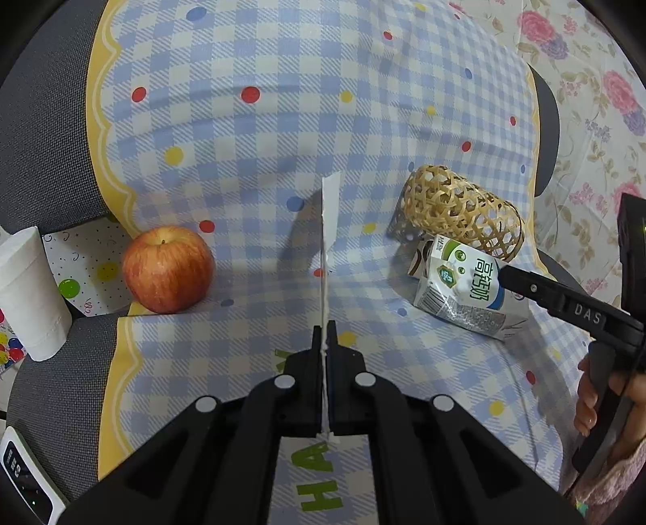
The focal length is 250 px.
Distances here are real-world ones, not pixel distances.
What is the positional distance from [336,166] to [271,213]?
69 millimetres

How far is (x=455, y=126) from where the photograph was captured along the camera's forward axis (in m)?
0.217

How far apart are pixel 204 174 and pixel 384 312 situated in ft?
0.611

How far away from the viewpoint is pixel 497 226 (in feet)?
0.689

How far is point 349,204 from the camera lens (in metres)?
0.228

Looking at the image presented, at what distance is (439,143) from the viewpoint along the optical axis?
22.6cm

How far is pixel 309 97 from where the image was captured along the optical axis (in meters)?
0.148

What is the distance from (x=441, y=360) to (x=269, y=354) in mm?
133

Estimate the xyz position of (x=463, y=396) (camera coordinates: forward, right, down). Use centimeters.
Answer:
(14.7, 10.5, 9.3)

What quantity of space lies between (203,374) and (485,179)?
0.390 metres

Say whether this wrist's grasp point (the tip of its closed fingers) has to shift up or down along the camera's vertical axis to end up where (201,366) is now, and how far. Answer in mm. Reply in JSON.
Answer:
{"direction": "down", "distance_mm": 32}

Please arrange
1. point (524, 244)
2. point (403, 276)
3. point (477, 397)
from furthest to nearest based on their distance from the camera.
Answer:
1. point (524, 244)
2. point (403, 276)
3. point (477, 397)

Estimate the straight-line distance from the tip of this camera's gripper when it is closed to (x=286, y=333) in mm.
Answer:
57

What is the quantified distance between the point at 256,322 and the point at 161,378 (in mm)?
88

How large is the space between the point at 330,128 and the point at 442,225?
5.09 inches

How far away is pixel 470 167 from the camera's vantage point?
0.842 feet

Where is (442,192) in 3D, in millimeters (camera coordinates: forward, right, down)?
(186, 102, -68)

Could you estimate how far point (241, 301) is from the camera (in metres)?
0.201

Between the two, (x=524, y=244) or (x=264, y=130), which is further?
(x=524, y=244)

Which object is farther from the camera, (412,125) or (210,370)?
(412,125)

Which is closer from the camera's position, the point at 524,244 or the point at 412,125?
the point at 412,125

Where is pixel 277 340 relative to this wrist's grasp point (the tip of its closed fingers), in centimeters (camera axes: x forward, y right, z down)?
(4.5, -3.2, 1.4)

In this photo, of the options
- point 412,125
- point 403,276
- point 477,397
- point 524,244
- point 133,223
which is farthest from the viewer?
point 524,244

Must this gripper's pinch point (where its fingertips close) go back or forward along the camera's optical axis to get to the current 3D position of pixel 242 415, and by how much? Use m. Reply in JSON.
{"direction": "back", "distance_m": 0.071}

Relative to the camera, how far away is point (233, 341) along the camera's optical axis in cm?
17.2

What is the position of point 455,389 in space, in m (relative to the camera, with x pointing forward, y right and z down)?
(0.152, 0.100, 0.087)

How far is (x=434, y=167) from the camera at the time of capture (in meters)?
0.199
